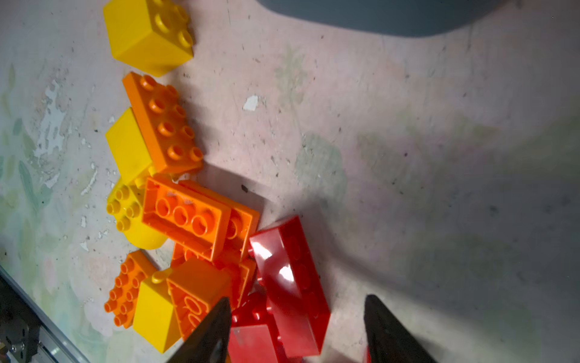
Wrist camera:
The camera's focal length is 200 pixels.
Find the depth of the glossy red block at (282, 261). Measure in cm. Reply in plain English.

Close to 10.6 cm.

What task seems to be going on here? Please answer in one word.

Sorting

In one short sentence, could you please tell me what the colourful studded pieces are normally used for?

They are normally joined together to build toy models and structures.

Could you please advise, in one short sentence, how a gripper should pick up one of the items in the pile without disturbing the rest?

Grip it gently by two opposite sides and lift it slowly straight up.

